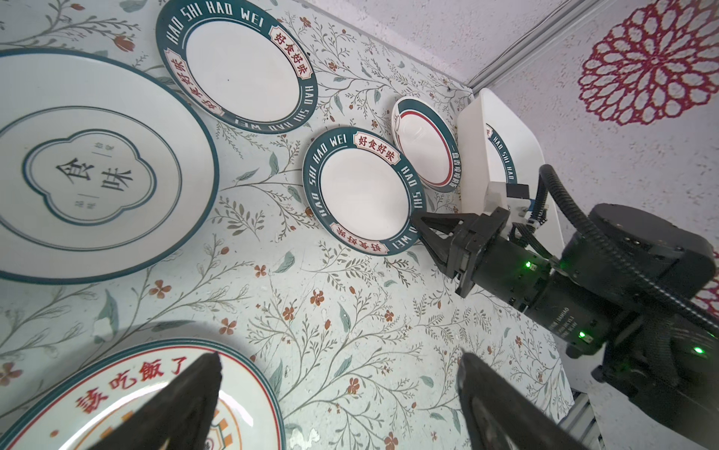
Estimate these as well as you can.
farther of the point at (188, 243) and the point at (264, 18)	point at (264, 18)
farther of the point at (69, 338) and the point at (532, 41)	point at (532, 41)
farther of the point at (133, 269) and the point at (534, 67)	point at (534, 67)
